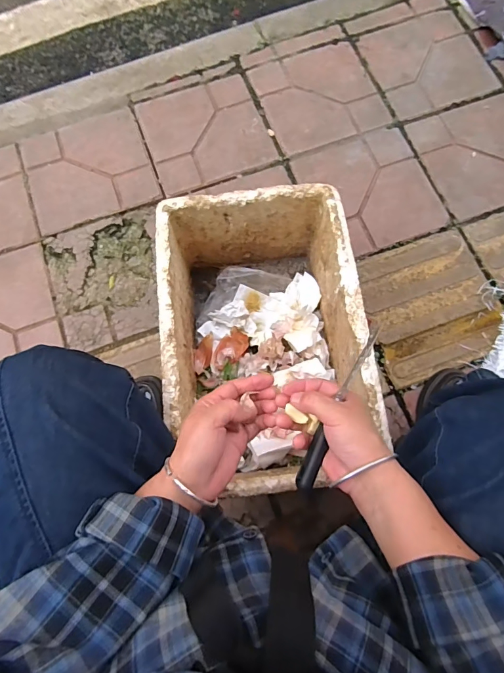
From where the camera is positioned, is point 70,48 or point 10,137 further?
point 70,48

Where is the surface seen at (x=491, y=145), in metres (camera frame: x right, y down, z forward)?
(0.583, -0.465, 0.962)

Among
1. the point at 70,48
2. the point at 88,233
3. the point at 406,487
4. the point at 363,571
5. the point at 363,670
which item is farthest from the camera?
the point at 70,48

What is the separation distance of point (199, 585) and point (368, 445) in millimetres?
180

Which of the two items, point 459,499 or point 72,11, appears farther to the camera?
point 72,11

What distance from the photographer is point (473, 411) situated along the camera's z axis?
1.230ft

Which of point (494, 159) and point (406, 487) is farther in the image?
point (494, 159)

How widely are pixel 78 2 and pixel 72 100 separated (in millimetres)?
381

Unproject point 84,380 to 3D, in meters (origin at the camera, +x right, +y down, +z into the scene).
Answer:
(-0.162, 0.043, 0.381)

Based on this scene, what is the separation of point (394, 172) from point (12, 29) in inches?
45.13

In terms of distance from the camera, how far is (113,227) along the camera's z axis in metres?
0.921

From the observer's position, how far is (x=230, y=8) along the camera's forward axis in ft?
3.785

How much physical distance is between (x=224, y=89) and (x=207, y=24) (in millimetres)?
301

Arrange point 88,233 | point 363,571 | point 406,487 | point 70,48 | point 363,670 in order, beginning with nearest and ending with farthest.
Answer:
point 363,670, point 406,487, point 363,571, point 88,233, point 70,48

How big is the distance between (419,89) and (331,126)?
0.843 ft

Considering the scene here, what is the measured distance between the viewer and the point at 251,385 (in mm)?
415

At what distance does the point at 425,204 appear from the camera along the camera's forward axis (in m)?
0.923

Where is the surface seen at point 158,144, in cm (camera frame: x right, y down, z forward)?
(-23.1, -47.3, 97.6)

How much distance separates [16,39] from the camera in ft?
3.692

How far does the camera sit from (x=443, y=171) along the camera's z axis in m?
0.946

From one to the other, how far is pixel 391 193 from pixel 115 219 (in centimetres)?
65.2

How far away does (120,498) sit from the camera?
332mm

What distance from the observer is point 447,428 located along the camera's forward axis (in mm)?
399
